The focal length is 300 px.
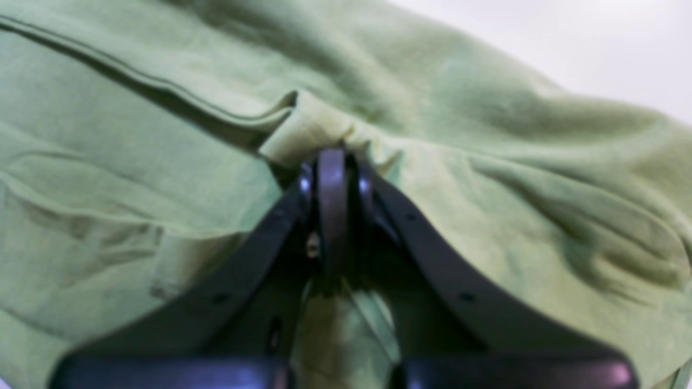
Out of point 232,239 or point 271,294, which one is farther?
point 232,239

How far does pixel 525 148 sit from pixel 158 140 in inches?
5.76

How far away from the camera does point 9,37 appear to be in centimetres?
12.0

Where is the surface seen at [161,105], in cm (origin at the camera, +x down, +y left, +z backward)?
(-3.6, 7.4, -11.8)

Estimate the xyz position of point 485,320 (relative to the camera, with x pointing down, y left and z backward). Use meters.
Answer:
(0.022, -0.024, -0.051)

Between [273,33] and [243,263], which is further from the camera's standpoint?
[273,33]

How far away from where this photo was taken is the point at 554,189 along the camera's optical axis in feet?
0.380

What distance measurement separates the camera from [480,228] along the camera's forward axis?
117mm

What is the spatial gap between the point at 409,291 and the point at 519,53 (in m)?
0.118

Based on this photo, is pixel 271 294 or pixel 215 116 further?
pixel 215 116

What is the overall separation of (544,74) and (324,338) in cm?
14.3

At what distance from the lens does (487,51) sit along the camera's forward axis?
4.88 inches

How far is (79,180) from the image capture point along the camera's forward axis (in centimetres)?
11.6

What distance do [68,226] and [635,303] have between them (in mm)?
225

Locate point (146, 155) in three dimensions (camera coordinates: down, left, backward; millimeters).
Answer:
(-16, 78, -116)

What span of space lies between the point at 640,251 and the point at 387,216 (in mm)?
107

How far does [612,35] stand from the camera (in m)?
0.131

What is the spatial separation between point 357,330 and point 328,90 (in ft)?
0.313

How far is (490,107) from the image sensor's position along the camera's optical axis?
0.121m

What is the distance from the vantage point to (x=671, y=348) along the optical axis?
0.119m

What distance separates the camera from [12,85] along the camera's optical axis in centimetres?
11.9
